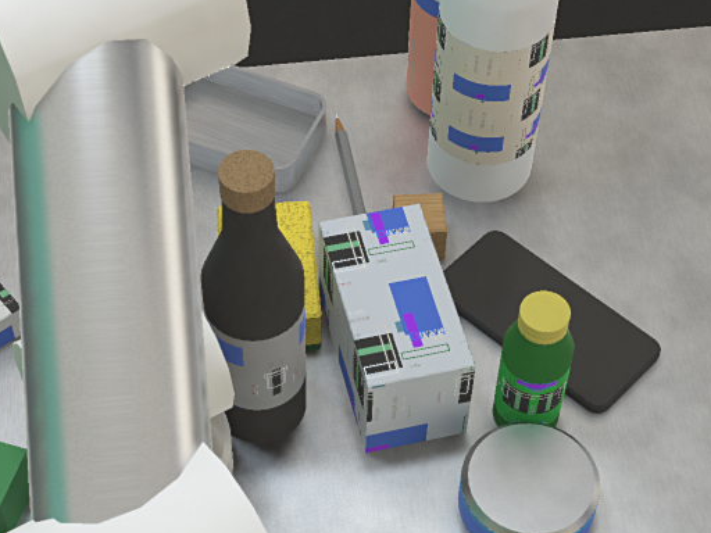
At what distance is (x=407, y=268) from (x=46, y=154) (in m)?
0.441

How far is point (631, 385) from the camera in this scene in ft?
3.442

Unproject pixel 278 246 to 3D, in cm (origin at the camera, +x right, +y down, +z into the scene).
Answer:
(-4.3, -1.1, 89.9)

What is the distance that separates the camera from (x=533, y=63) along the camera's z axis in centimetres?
104.7

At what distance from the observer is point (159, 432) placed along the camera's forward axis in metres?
0.572

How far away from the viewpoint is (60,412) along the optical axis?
0.573 m

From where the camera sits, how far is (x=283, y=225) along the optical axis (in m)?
1.079

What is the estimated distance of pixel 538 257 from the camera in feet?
3.632

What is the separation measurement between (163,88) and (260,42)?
6.115ft

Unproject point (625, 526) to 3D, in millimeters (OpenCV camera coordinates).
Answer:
(167, 161, 991)

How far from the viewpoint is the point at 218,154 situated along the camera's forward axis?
1.141 m

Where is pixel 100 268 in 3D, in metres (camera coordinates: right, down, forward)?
(-0.092, 0.001, 0.582)

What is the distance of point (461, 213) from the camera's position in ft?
3.740

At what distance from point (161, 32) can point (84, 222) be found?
83 millimetres

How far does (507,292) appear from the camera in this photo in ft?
3.571
